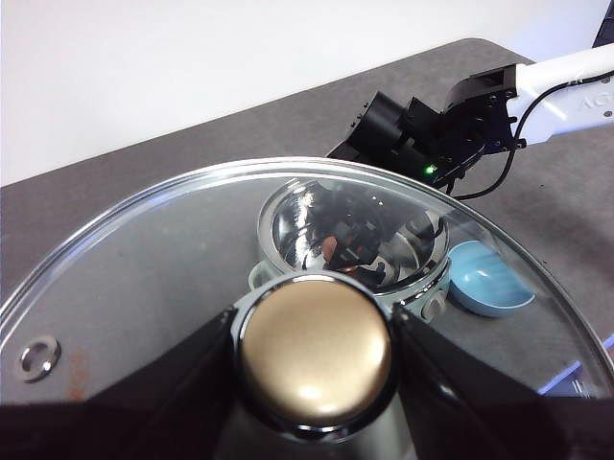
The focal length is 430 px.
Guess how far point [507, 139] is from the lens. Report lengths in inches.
Looking through the camera, point [507, 139] is about 17.0 in away.

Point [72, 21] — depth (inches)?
Point [72, 21] sits 28.2 in from the camera.

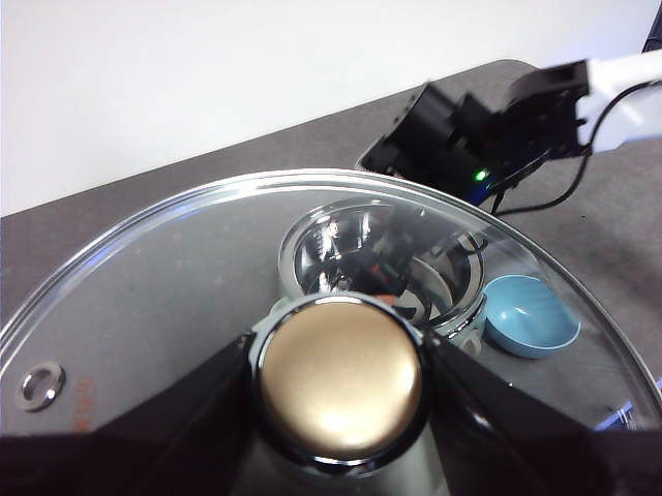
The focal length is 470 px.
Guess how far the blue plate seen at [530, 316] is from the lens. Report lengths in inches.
Looking through the camera, the blue plate seen at [530, 316] is about 23.9 in away.

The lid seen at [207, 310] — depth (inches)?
The lid seen at [207, 310] sits 7.6 in from the camera.

